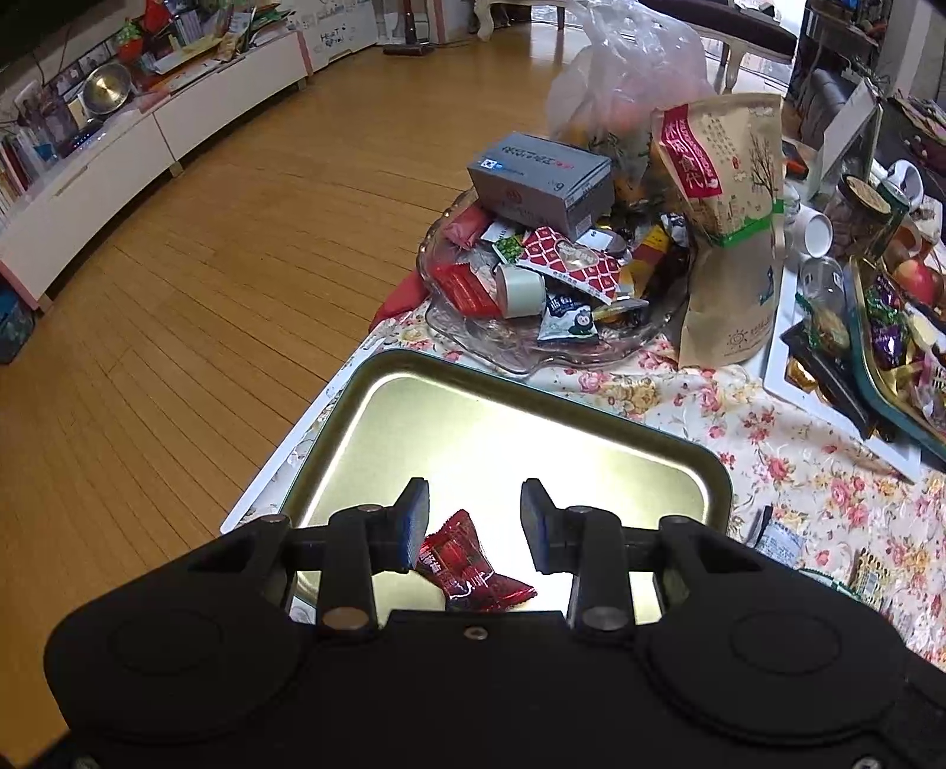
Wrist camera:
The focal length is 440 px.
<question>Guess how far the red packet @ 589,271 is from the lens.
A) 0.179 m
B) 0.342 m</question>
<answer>B</answer>
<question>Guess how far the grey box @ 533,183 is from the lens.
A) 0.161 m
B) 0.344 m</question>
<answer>B</answer>
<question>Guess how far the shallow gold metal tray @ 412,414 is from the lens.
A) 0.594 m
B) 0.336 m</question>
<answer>B</answer>
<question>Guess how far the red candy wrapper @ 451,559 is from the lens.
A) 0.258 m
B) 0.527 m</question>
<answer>A</answer>
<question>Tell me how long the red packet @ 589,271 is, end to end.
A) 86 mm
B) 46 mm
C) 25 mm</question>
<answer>A</answer>
